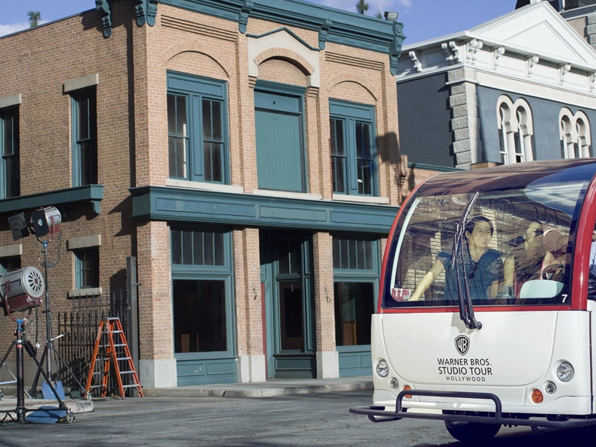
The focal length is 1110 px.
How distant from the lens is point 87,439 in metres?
13.0

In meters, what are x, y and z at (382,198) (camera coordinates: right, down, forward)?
(2.19, -0.65, 28.80)

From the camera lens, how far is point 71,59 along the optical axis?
2556 cm

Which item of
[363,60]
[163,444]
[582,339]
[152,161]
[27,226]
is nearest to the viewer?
[582,339]

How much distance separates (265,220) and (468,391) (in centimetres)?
1554

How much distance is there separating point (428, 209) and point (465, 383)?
1.83 metres

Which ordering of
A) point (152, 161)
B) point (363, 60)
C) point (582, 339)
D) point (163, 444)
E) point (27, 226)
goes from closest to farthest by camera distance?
point (582, 339) → point (163, 444) → point (27, 226) → point (152, 161) → point (363, 60)

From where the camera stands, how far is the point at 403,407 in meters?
10.7

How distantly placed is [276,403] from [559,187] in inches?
378

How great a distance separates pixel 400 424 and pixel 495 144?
19892 millimetres

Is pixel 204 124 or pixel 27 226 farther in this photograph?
pixel 204 124

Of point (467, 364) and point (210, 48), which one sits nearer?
point (467, 364)

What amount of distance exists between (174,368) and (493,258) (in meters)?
14.0

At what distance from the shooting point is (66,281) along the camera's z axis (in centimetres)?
2538

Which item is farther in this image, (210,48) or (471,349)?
(210,48)

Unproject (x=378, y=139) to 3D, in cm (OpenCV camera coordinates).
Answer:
(213, -224, 2936)

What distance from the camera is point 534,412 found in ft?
32.3

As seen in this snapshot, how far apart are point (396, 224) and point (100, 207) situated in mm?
14442

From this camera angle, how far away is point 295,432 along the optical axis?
13.1 meters

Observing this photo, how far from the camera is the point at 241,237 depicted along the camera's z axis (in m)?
25.2

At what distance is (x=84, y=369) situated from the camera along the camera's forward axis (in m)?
23.6

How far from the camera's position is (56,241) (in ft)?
84.0

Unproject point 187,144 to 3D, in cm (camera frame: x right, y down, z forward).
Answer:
(-248, -176, 2465)
